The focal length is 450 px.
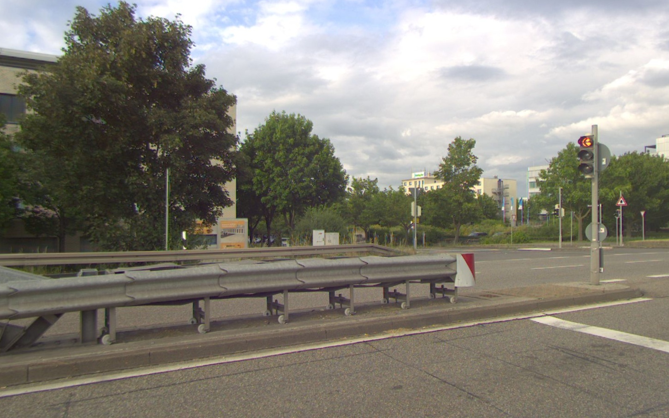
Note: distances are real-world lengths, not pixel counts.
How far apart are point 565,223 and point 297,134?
51052mm

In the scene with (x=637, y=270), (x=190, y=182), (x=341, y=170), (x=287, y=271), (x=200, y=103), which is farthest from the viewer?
(x=341, y=170)

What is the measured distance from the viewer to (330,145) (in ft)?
146

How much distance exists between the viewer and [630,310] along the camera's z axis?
728cm

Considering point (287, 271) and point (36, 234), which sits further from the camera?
point (36, 234)

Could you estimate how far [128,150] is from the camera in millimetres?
16848

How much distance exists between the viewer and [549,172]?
169 feet

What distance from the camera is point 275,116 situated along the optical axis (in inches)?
1754

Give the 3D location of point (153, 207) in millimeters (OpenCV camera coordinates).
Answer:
(-6645, -39, 16503)

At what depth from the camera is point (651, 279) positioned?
1120 centimetres

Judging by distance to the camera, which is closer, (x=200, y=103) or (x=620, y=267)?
(x=620, y=267)

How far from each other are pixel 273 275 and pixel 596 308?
17.8 feet

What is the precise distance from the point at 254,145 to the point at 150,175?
30.0m

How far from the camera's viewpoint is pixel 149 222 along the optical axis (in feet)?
54.7

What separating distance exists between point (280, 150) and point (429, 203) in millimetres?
31590

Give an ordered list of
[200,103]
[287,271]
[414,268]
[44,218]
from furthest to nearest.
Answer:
[44,218] > [200,103] > [414,268] > [287,271]

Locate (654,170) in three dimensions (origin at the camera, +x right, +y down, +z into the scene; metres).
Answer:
(35.62, -4.14, 51.08)

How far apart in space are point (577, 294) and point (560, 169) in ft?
153

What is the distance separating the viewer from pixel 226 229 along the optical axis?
123 ft

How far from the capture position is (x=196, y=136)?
54.9ft

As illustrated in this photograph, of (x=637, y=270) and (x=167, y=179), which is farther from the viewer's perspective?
(x=167, y=179)

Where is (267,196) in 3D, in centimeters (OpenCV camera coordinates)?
(-656, -114, 4418)

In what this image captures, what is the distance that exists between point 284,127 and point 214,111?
2364cm
